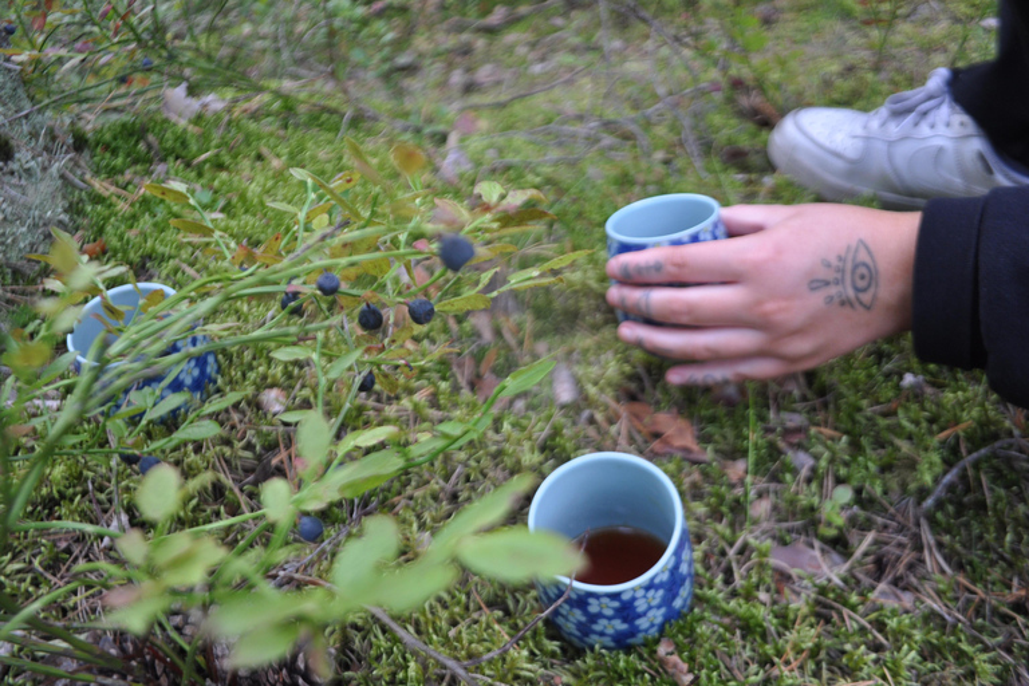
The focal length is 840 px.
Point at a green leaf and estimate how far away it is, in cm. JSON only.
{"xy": [519, 555], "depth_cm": 18.5}
